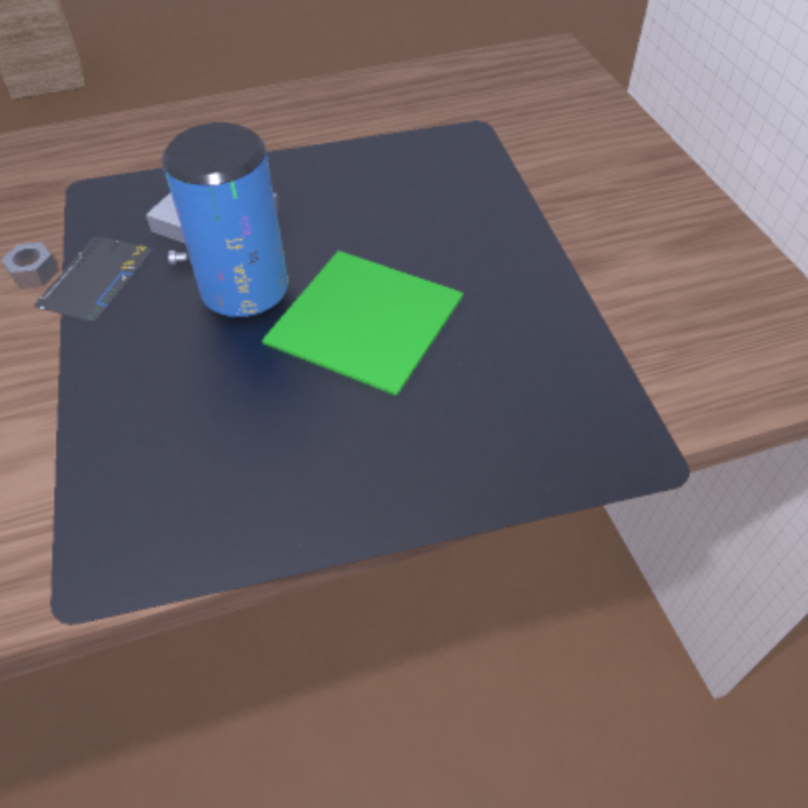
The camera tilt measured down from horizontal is 51 deg.
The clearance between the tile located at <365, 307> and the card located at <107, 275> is 12.7cm.
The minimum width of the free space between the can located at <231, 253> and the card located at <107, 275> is 5.8cm.
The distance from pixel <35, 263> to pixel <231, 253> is 17.7cm.
